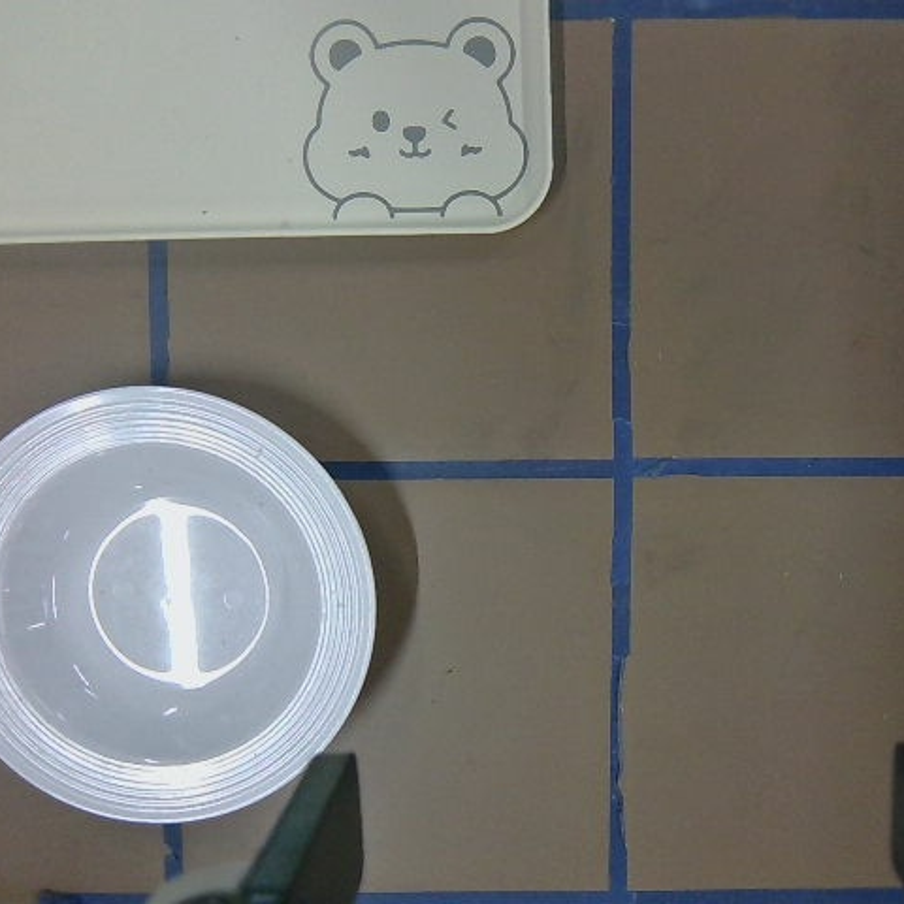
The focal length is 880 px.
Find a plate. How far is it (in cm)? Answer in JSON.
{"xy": [151, 624], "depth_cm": 47.1}
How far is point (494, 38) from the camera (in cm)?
45.5
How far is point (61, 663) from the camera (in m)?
0.462
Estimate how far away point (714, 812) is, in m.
0.486
